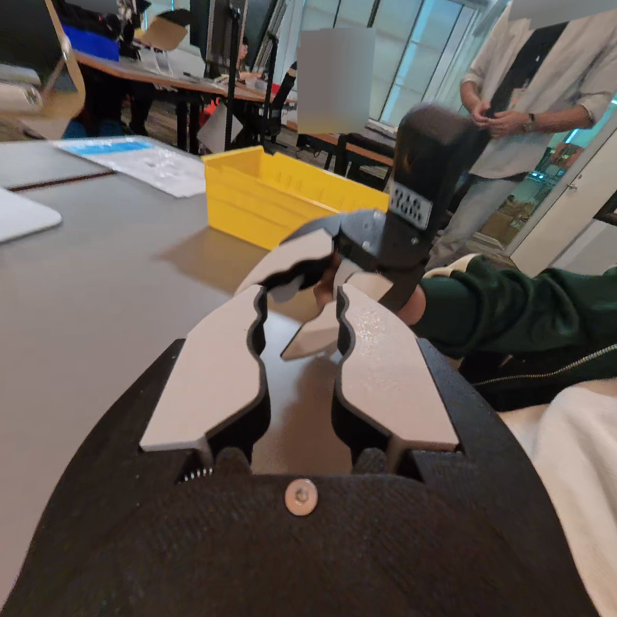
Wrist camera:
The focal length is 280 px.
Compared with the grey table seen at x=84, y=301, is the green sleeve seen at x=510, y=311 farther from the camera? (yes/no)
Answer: Yes.
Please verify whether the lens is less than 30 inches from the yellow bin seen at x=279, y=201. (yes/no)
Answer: Yes.
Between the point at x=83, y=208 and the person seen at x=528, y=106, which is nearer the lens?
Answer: The point at x=83, y=208.
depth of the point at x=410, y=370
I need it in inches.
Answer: Roughly 3.2 inches.
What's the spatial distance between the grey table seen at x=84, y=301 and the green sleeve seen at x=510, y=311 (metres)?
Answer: Roughly 0.471 metres.
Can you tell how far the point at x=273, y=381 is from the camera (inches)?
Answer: Roughly 10.3 inches.
